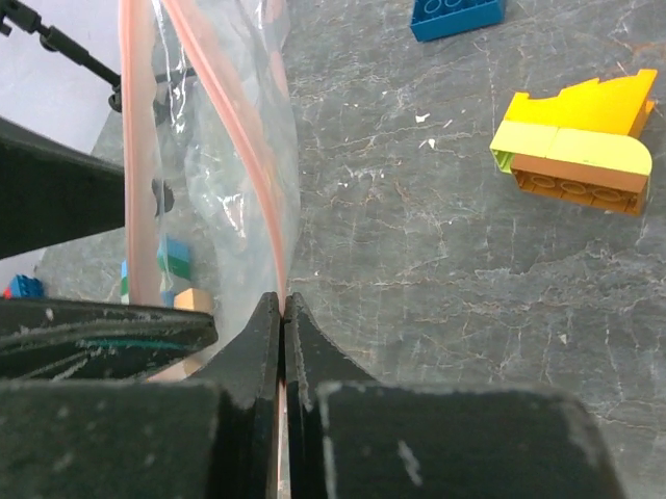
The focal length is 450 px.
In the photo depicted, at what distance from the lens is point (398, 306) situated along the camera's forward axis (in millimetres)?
309

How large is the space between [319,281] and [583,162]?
0.19m

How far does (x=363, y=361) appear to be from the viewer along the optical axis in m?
0.31

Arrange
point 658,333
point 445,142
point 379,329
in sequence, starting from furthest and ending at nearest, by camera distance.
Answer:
1. point 445,142
2. point 379,329
3. point 658,333

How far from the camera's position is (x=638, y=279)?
247 mm

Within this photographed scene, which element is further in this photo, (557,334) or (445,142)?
(445,142)

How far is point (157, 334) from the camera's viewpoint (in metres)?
0.12

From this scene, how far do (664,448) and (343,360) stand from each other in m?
0.21

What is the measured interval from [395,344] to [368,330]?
22mm

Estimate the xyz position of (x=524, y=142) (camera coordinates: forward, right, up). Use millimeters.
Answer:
(267, 108, 61)

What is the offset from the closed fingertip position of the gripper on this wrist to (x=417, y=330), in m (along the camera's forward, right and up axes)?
(0.148, 0.070, -0.035)

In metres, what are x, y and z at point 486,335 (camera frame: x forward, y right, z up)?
(0.274, 0.089, -0.051)

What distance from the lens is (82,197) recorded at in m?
0.16

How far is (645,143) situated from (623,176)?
0.05 meters

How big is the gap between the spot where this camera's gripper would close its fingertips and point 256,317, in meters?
0.03

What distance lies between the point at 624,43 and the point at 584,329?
0.584 ft

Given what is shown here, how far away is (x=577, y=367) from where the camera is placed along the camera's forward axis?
24.8cm

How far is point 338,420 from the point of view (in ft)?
0.11

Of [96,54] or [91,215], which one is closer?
[91,215]

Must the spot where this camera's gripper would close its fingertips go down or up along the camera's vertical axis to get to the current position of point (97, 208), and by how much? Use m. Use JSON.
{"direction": "up", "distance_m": 0.033}

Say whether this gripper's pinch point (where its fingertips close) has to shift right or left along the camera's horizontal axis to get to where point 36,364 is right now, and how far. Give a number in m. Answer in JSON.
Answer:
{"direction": "left", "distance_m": 0.053}

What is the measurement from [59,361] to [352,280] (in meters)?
0.24

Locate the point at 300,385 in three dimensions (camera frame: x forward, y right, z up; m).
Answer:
(0.076, -0.006, -0.023)

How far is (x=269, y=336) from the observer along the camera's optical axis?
0.336ft

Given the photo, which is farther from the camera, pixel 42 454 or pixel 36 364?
pixel 36 364

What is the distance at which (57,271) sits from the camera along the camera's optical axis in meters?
0.56

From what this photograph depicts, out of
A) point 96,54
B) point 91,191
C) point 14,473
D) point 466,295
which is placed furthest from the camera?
point 96,54
